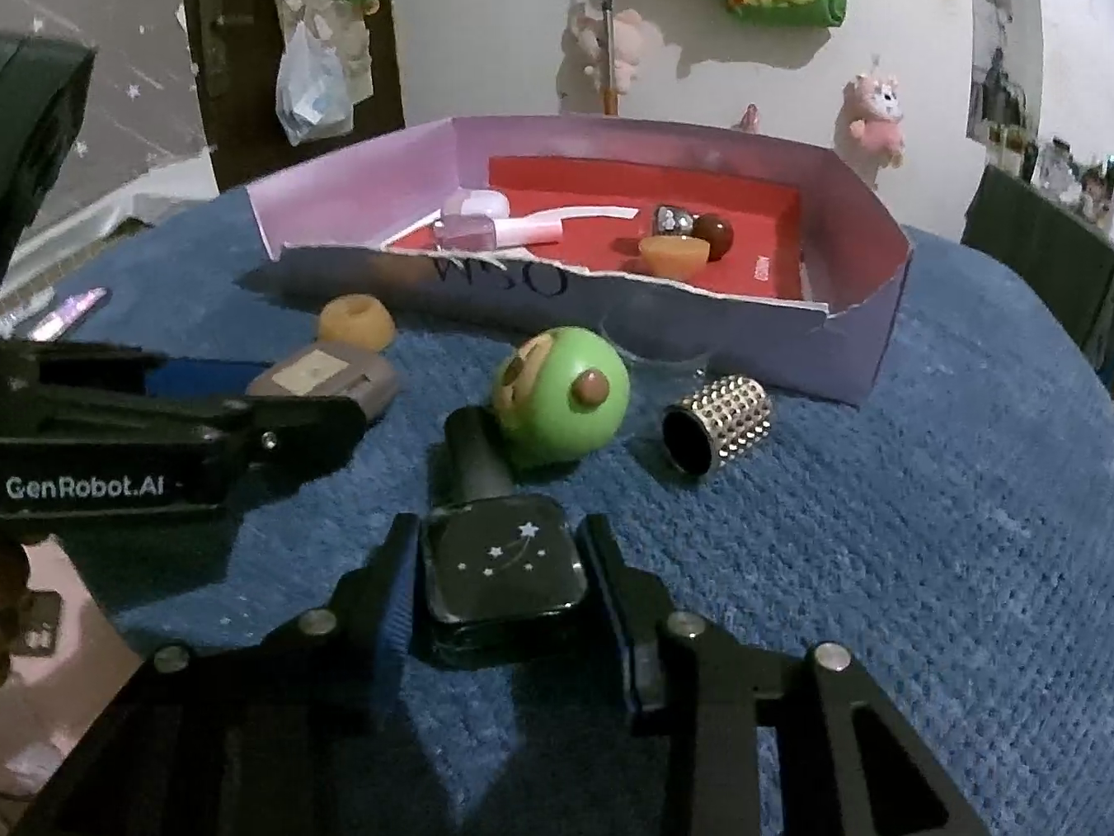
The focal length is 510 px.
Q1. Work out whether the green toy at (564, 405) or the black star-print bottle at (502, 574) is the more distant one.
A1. green toy

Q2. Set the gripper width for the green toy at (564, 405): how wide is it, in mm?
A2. 37

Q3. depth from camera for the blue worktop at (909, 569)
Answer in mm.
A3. 99

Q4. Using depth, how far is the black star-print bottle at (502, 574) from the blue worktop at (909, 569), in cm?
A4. 11.3

